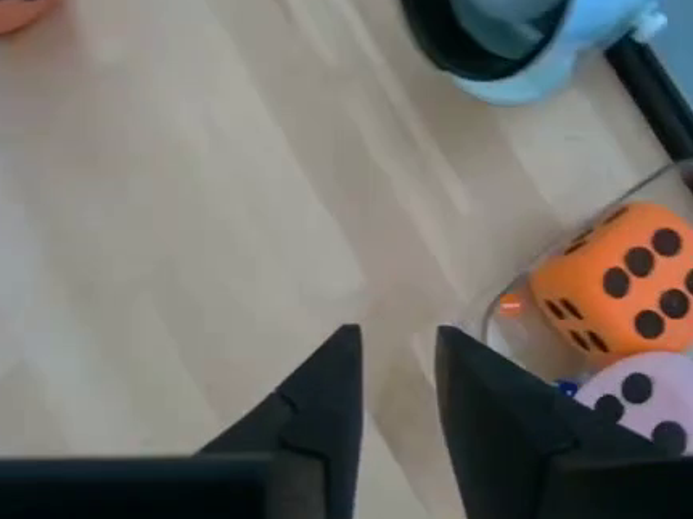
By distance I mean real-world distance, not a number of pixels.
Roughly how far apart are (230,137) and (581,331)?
0.912ft

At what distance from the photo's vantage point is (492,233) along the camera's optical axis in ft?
1.25

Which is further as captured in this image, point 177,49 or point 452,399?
point 177,49

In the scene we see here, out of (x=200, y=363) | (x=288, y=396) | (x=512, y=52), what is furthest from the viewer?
(x=200, y=363)

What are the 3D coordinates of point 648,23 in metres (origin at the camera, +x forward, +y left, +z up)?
(0.277, -0.164, 0.128)

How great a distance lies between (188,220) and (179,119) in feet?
0.25

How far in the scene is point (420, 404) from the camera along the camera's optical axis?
368mm

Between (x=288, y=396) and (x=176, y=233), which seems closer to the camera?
(x=288, y=396)

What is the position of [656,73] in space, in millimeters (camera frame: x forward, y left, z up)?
(376, -228, 137)

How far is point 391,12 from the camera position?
1.308 ft

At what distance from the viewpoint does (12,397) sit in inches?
14.45

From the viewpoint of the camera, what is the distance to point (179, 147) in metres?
0.39

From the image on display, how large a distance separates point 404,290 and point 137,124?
0.762 feet

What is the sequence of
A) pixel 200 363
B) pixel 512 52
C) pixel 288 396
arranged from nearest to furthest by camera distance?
pixel 288 396 < pixel 512 52 < pixel 200 363

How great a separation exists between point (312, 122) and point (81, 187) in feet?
0.58

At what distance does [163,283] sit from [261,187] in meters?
0.10

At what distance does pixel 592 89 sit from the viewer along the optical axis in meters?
0.39

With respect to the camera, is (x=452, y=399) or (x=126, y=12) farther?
(x=126, y=12)

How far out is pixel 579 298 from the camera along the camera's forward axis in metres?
0.30

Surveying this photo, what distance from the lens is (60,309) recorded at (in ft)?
1.23

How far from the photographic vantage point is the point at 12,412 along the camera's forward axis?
0.37m

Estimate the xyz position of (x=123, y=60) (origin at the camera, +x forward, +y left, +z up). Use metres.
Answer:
(0.394, 0.168, 0.150)

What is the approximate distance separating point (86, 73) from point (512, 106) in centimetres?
32.2
